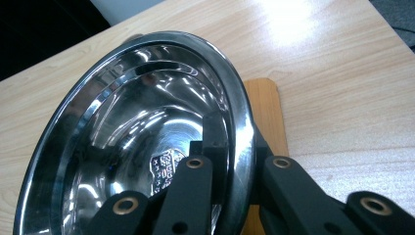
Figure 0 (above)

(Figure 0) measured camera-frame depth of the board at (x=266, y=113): 0.14 metres
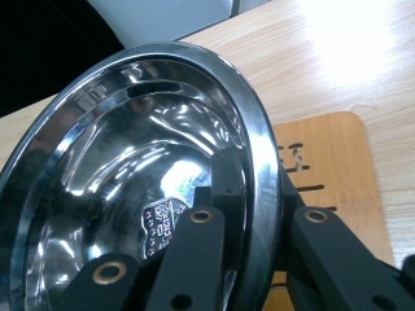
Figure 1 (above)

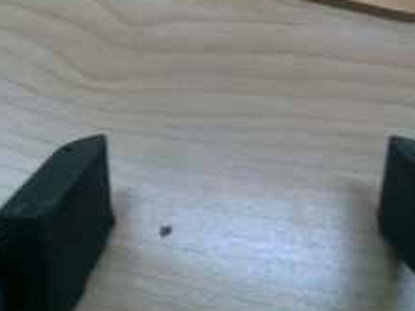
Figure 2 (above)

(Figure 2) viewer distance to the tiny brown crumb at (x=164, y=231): 0.10 metres
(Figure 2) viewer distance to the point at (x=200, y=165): 0.11 metres
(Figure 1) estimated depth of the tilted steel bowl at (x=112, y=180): 0.17 metres
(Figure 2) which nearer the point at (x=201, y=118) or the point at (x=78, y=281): the point at (x=78, y=281)
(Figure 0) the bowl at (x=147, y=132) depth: 0.16 metres
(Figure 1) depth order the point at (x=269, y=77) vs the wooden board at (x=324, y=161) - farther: the point at (x=269, y=77)
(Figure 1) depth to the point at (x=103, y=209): 0.16 metres
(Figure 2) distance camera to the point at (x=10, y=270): 0.06 metres
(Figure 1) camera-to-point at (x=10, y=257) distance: 0.13 metres
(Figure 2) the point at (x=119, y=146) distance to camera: 0.12 metres
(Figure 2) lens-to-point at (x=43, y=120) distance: 0.12 metres
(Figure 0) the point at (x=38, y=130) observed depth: 0.27 metres
